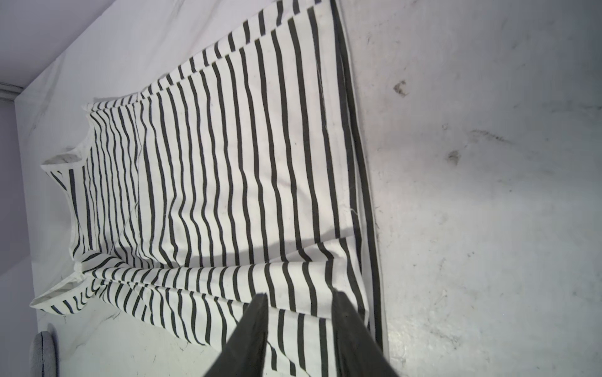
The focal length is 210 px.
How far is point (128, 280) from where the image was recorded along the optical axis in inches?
11.41

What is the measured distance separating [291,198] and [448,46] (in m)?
0.15

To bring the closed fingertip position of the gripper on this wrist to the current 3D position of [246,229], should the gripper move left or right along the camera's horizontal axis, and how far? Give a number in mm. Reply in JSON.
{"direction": "left", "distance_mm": 50}

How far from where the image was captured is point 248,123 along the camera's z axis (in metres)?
0.21

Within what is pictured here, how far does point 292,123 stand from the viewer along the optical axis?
18.7 cm

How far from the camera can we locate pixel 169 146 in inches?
10.25

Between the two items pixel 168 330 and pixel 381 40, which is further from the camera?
pixel 168 330

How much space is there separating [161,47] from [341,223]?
0.29 meters

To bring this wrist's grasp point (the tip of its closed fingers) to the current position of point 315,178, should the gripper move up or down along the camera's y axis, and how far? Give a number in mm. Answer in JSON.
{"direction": "up", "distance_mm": 54}

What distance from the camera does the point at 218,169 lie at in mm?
227

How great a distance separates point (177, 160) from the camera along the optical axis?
0.26 m

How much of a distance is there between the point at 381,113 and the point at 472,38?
64 mm

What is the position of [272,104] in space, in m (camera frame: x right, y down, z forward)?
(-0.023, -0.067, 0.194)

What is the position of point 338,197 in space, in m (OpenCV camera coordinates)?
(0.033, 0.011, 0.171)

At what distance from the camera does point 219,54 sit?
0.721 ft

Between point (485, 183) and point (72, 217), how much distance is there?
0.60 meters

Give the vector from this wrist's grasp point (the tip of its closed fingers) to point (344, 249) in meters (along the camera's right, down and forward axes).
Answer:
(0.037, -0.001, 0.072)

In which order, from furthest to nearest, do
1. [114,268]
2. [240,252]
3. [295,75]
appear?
[114,268], [240,252], [295,75]

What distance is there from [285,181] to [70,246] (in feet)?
1.59

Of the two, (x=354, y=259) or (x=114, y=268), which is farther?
(x=114, y=268)

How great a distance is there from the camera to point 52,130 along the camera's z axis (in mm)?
416

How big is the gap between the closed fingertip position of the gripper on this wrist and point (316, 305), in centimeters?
8.5

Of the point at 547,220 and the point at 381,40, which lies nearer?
the point at 547,220

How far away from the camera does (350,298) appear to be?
156 millimetres

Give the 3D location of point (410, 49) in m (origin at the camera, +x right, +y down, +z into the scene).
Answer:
(0.077, -0.086, 0.145)

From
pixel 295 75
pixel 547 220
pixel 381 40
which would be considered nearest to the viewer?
pixel 547 220

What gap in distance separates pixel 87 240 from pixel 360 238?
46.6cm
